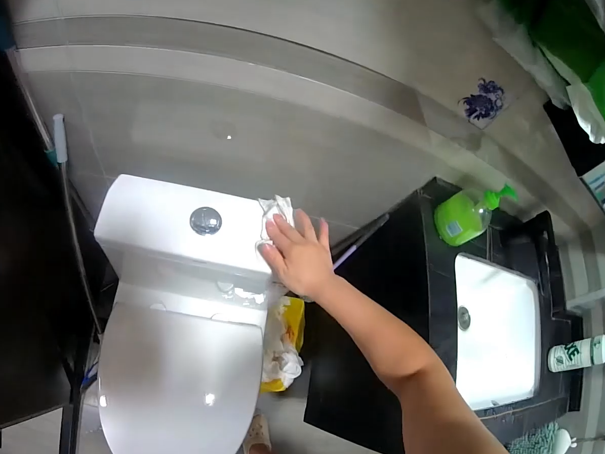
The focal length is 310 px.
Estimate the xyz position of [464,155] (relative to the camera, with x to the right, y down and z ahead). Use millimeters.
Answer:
(298, -133, 500)

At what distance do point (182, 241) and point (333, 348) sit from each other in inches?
21.13

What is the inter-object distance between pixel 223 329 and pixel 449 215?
559 mm

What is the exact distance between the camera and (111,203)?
0.479 m

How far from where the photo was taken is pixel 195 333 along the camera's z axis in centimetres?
67.3

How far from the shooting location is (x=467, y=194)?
1.667 ft

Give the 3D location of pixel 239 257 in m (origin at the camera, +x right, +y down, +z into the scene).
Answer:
(-0.111, 0.054, 0.541)

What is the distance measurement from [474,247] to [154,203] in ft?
2.155

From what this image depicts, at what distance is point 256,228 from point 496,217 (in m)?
0.535

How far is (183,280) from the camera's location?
2.420ft

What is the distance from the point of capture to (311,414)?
79.8 centimetres

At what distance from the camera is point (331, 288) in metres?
0.483

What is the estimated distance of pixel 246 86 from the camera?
1.229ft

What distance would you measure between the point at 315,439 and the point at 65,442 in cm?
98.8

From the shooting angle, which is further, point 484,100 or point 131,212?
point 131,212

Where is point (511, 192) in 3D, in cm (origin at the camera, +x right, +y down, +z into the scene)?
(36.3, -6.8, 44.4)

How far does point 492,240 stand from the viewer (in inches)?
24.75

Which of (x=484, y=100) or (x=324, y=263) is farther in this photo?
(x=324, y=263)

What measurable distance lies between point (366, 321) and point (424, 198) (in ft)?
0.900

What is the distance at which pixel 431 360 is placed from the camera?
0.367 m
